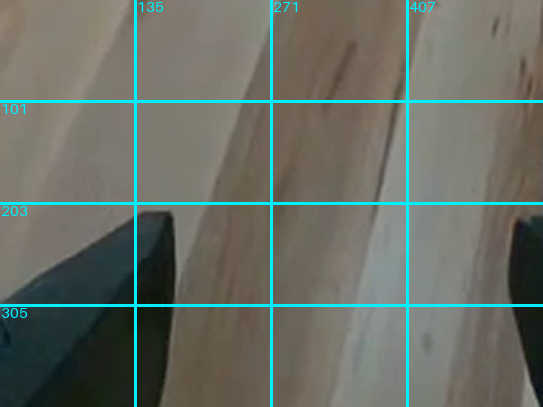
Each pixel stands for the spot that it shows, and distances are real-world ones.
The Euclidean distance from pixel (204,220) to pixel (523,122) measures 9.4cm.
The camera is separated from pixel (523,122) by 23.4cm.
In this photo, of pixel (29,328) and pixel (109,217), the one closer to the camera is pixel (29,328).
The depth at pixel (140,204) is 22.3cm.
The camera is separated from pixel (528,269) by 10.1cm.
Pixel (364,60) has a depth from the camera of 24.2cm.
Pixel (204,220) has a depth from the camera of 22.1cm.
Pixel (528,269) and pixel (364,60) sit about 15.0cm from each other.
